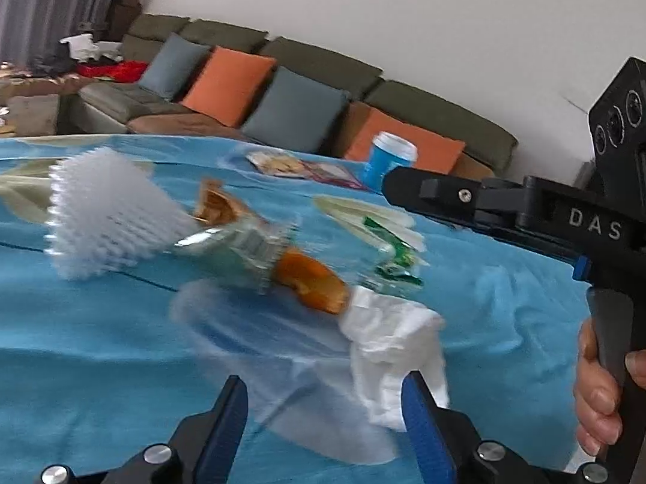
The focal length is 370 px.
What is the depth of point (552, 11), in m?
1.011
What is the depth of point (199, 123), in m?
1.406
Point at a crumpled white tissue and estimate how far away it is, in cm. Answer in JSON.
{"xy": [392, 342], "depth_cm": 16.6}
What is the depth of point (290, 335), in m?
0.182
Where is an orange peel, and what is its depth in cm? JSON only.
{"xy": [309, 283], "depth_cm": 20.1}
